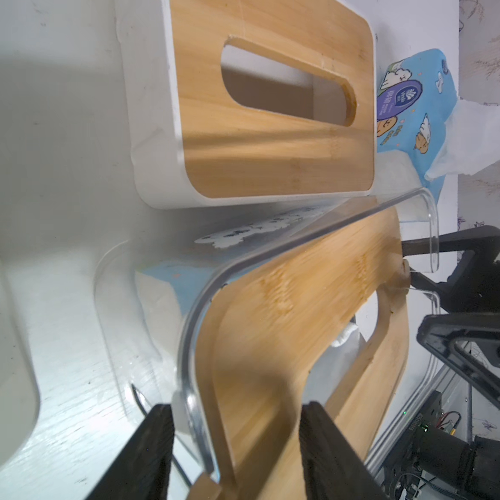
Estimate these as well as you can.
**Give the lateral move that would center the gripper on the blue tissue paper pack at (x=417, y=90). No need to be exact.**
Right 7 inches

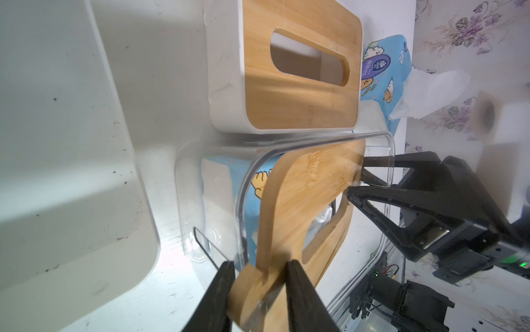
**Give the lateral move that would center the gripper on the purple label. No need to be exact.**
Right 7 inches

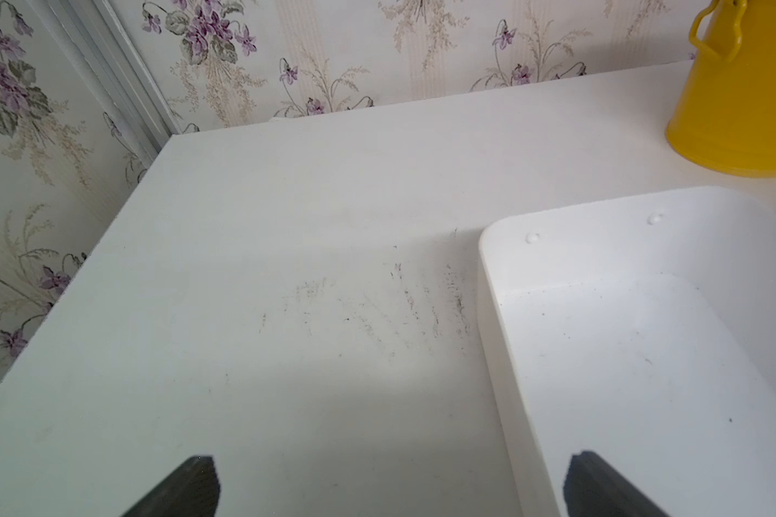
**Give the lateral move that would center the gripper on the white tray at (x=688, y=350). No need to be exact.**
Right 6 inches

